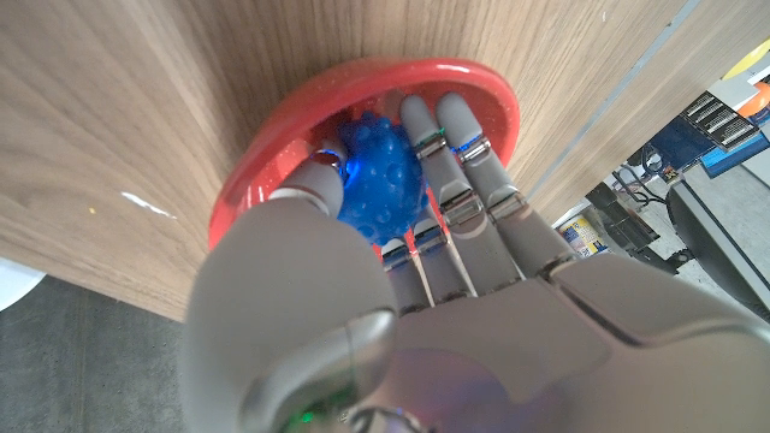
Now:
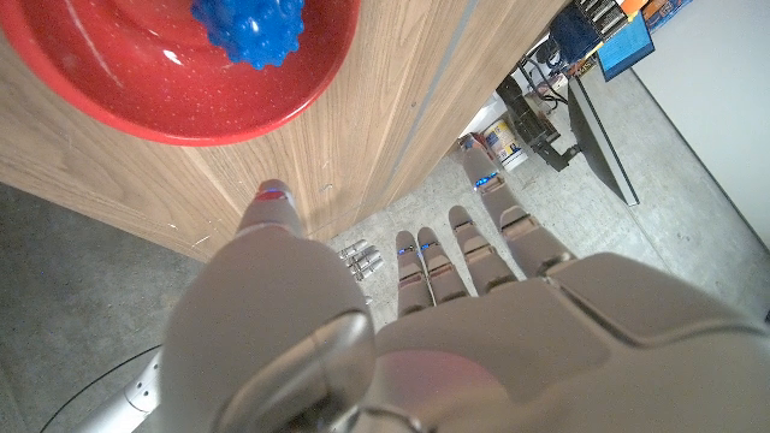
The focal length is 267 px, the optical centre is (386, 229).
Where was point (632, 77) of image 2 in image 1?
[742, 171]
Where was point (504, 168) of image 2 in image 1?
hidden
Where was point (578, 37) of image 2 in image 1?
[683, 143]
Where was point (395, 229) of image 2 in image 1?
hidden
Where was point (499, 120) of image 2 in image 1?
[578, 216]
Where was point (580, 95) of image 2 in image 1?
[691, 200]
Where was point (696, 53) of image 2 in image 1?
out of view
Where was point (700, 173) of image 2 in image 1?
out of view
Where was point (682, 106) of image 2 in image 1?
out of view
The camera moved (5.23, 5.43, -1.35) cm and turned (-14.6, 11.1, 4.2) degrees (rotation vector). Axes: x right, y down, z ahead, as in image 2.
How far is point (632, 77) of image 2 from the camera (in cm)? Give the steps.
In image 1: (742, 171)
Lens distortion: small, but non-square pixels can throw off triangulation
Depth ~ 174.3 cm
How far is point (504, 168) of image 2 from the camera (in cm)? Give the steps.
In image 1: hidden, so can't triangulate
Depth ~ 127.7 cm
